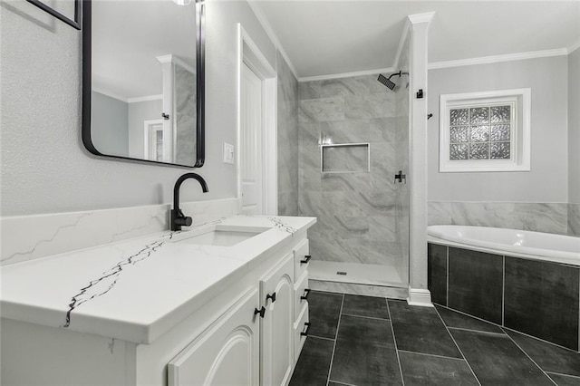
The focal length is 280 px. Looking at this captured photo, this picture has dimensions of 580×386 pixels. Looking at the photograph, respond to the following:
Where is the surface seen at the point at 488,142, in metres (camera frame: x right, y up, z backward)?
(2.22, 0.56, -3.14)

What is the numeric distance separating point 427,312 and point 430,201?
4.50ft

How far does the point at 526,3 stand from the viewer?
7.05 ft

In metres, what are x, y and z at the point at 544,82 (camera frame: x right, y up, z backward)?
(2.66, 1.16, -2.93)

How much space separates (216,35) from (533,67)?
3302 mm

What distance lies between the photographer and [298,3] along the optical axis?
215 centimetres

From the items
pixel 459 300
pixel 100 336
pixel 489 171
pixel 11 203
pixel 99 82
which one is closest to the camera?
pixel 100 336

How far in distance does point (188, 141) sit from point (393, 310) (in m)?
1.99

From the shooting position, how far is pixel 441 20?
2.39m

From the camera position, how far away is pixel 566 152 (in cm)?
290

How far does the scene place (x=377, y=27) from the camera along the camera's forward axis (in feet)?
8.21

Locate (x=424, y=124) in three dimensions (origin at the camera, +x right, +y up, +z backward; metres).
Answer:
(1.13, 0.57, -2.35)

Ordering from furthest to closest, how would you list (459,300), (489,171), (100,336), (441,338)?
(489,171)
(459,300)
(441,338)
(100,336)

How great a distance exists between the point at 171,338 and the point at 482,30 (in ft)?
10.8

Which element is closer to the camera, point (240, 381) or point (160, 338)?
point (160, 338)

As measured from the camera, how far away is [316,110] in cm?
359

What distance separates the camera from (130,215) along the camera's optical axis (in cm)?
99

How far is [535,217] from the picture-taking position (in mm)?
2924

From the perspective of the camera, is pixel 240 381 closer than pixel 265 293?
Yes

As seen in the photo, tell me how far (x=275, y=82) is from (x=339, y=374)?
93.9 inches

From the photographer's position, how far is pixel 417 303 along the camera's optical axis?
7.75ft

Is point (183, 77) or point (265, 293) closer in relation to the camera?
point (265, 293)

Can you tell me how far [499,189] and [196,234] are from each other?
3.23 m
